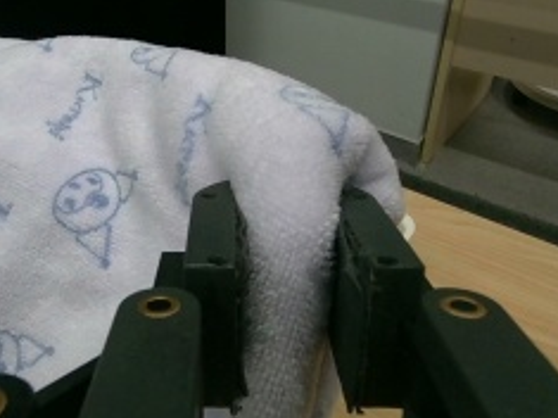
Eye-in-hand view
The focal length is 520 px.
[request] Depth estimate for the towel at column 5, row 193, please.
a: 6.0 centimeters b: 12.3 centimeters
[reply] b: 12.3 centimeters
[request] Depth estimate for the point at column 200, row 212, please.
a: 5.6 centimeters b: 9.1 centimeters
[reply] b: 9.1 centimeters
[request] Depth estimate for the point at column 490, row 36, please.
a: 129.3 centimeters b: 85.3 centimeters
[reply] a: 129.3 centimeters
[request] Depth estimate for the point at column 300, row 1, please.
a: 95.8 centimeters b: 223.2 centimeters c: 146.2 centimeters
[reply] c: 146.2 centimeters
